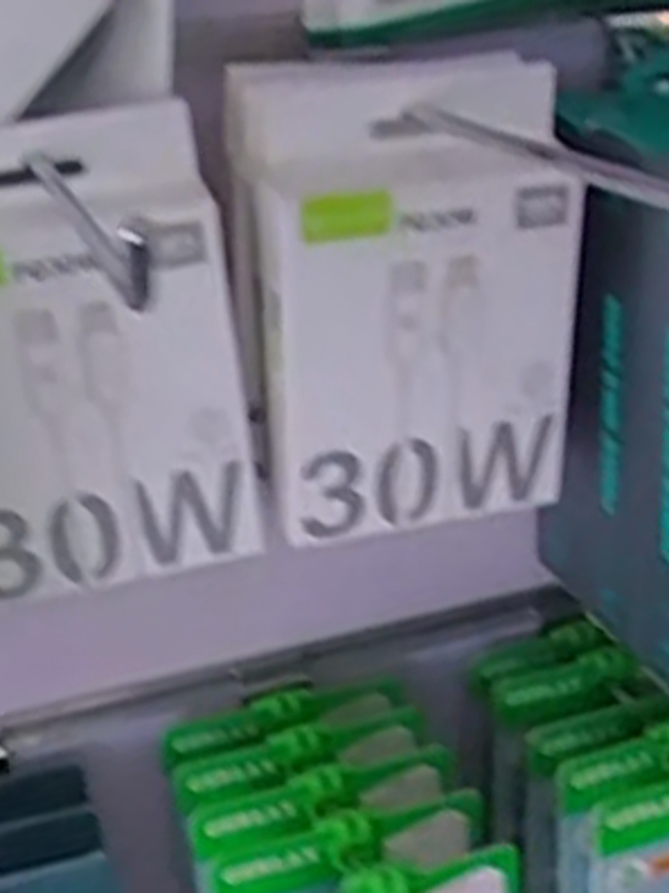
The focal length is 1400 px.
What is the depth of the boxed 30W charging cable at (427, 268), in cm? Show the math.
Edge pixels: (403, 63), (403, 530)
Actual size: about 12.4 cm
Apparent size = 530 - 63 = 467 px
Distance from the camera = focal length * actual size / apparent size = 1400 * 12.4 / 467 = 37.2 cm
